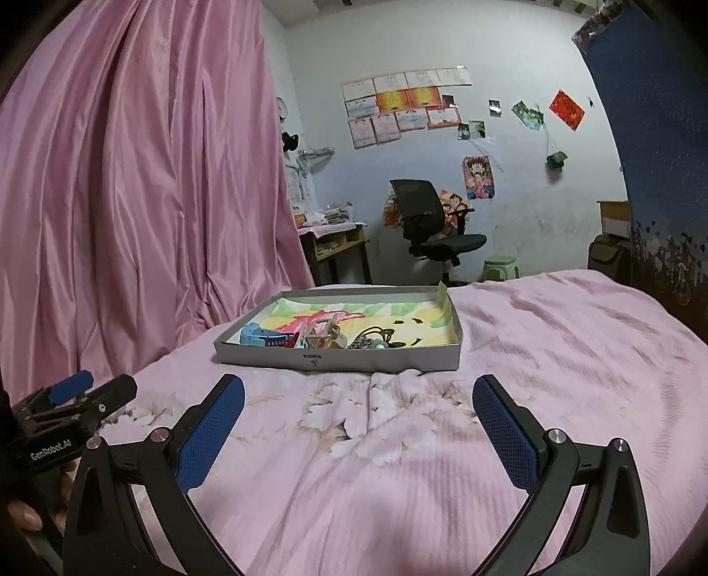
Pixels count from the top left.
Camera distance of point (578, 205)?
66.7 in from the camera.
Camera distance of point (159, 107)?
20.8 in from the camera.
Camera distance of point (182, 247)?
26.8 in from the camera.
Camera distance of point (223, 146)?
38.8 in from the camera.
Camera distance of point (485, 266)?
75.3 in from the camera.
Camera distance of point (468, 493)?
4.9 in from the camera.
